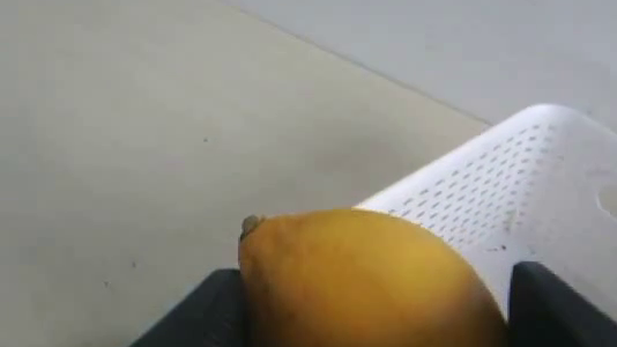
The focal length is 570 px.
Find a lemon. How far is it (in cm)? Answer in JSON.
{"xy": [370, 300], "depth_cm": 9.9}
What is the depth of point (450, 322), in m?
0.101
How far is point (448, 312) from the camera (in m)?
0.101
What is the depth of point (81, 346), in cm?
27.3
